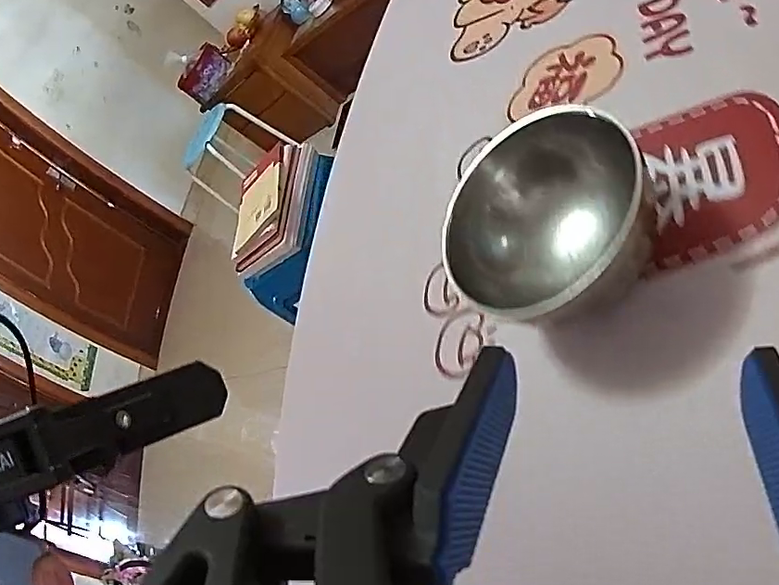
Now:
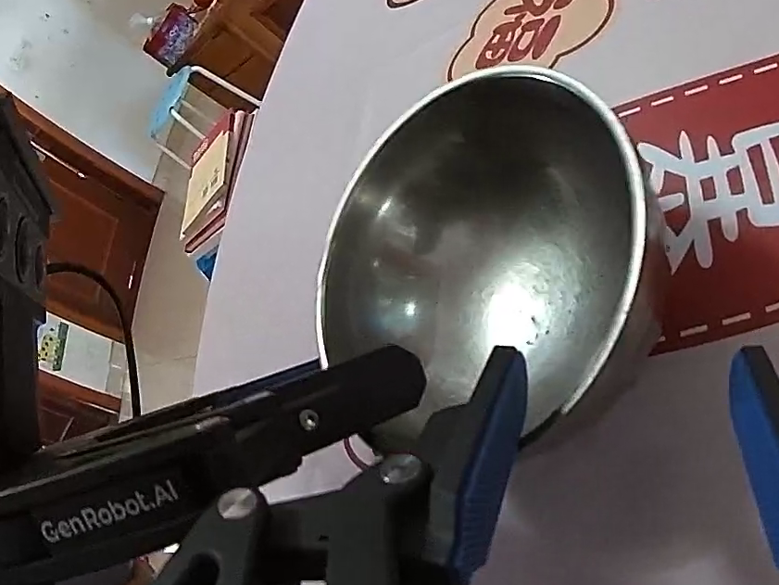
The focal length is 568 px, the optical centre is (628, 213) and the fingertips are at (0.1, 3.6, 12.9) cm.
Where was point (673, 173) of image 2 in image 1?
[660, 171]
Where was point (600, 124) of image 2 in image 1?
[624, 143]
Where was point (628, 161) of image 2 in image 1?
[639, 166]
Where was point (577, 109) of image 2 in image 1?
[609, 134]
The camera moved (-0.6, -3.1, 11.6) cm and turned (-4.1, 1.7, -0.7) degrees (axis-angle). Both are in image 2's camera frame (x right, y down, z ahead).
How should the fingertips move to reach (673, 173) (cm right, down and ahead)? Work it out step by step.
In image 1: (660, 171)
Lens distortion: small
Without the rotation = (660, 171) rotated by (4.1, -1.7, 0.7) degrees = (644, 130)
Disparity in y = 130 - 173 = -43 px
Pixels from centre = 130 - 213 = -83 px
Depth = (focal length × move down - pixels from centre × move ahead) / disparity = (568 × (-3.1) - (-83) × 11.6) / (-43) = (-1760.8 - (-962.8)) / (-43) = -798 / (-43) = 18.6 cm
Right of the camera = (x - centre x) × depth / focal length = (673 - 628) × 18.6 / 568 = 1.5 cm
Down from the camera = (y - centre y) × depth / focal length = (173 - 213) × 18.6 / 568 = -1.3 cm
From the fingertips = (right, down, depth) - fingertips = (1.5, -1.3, 18.6) - (0.1, 3.6, 12.9) = (1.4, -4.9, 5.7) cm
Would closing now pinch that exact spot? no
